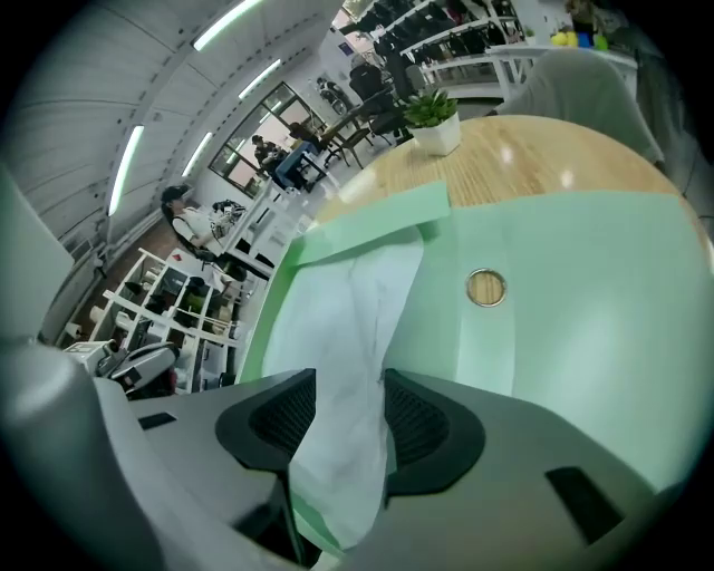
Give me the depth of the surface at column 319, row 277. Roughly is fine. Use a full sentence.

Along the camera's viewing axis, the surface at column 319, row 277 is 0.21 m out.

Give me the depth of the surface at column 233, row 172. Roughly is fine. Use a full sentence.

Along the camera's viewing axis, the surface at column 233, row 172 is 3.93 m out.

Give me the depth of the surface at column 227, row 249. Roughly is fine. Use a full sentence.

Along the camera's viewing axis, the surface at column 227, row 249 is 1.14 m out.

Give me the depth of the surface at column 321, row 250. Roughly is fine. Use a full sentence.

Along the camera's viewing axis, the surface at column 321, row 250 is 0.19 m out.

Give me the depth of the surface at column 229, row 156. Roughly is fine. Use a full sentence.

Along the camera's viewing axis, the surface at column 229, row 156 is 3.57 m out.

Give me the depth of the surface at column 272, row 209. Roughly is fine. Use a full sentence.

Along the camera's viewing axis, the surface at column 272, row 209 is 1.08 m out.

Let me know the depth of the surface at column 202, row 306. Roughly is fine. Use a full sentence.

Relative to the camera, the surface at column 202, row 306 sits at a depth of 2.08 m.

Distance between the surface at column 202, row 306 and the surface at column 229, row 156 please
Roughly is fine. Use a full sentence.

The surface at column 229, row 156 lies at a distance from the surface at column 202, row 306 of about 4.68 m.

